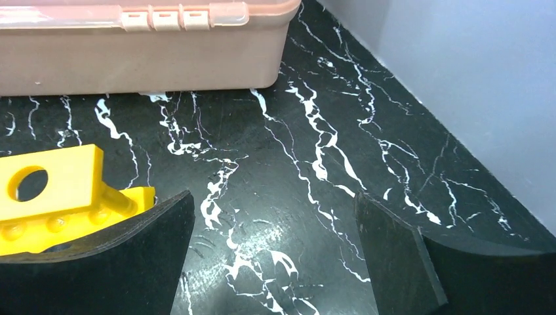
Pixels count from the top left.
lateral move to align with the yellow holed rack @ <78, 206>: left 10.1cm
